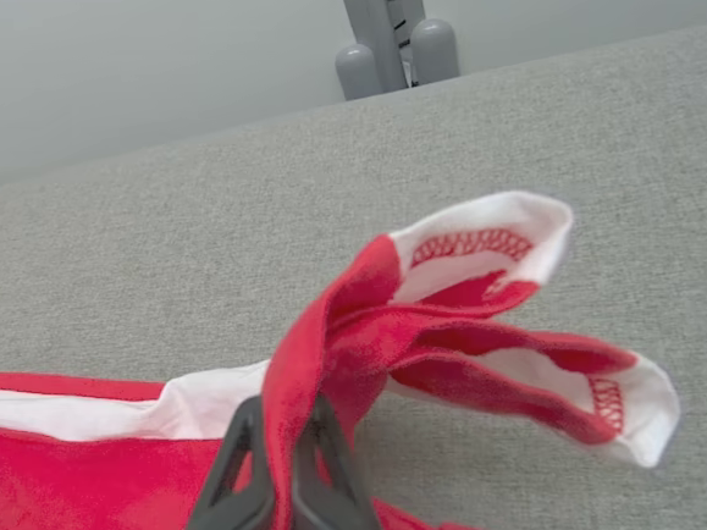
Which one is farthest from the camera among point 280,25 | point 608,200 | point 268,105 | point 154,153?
point 268,105

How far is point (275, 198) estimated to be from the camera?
30.4 centimetres

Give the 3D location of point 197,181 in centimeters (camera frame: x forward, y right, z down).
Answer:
(33.9, -8.8, -4.7)

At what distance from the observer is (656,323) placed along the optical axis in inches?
8.28

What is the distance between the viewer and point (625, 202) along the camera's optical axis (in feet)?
0.811

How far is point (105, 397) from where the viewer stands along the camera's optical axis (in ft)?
0.704

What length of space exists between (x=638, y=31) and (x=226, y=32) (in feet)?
1.198

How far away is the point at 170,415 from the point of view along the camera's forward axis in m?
0.195

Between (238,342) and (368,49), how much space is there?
16.79 inches

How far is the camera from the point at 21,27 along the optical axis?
1.903 feet

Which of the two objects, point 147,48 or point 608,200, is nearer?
point 608,200

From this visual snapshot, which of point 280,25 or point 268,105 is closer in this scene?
point 280,25

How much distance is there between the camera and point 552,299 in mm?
224

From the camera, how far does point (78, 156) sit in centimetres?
71.6

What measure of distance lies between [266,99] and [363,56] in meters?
0.112

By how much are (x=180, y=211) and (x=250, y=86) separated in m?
0.348

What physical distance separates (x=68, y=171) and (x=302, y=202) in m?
0.208

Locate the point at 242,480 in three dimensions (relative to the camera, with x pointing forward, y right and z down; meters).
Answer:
(0.081, -0.015, 0.030)

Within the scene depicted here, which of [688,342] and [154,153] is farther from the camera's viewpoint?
[154,153]

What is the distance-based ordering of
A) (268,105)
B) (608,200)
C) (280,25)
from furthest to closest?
1. (268,105)
2. (280,25)
3. (608,200)

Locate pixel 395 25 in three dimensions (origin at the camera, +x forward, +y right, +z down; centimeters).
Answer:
(58.4, 3.6, -21.9)

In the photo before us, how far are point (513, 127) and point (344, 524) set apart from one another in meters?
0.257

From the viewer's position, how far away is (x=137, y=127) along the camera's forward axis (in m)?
0.678
